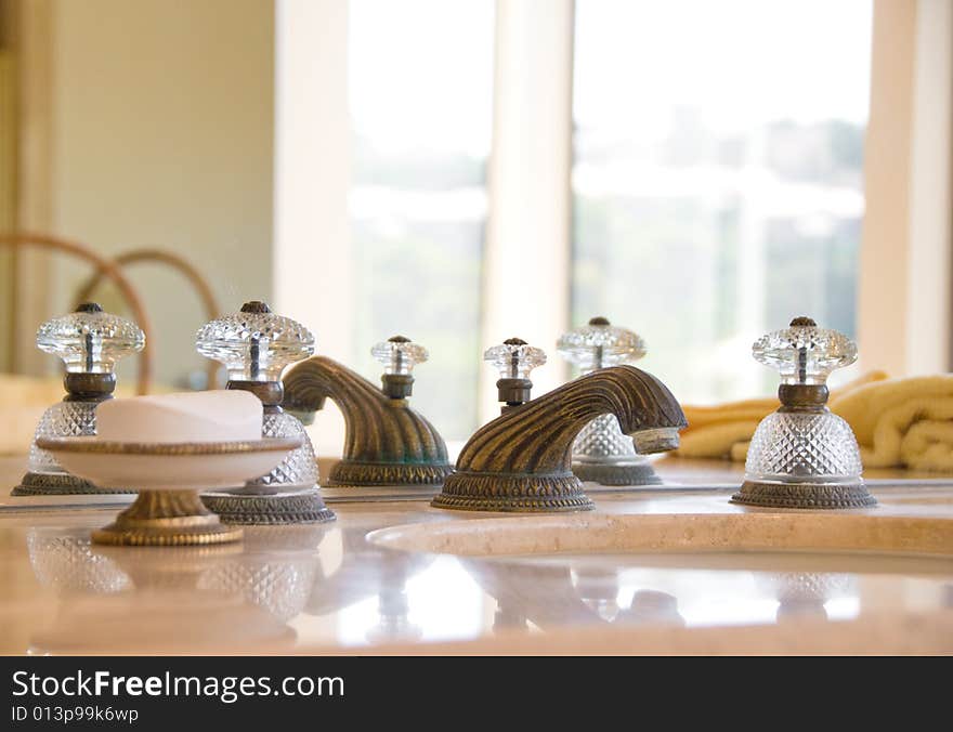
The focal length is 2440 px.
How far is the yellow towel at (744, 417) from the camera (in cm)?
146.3
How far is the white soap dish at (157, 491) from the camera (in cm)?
96.6
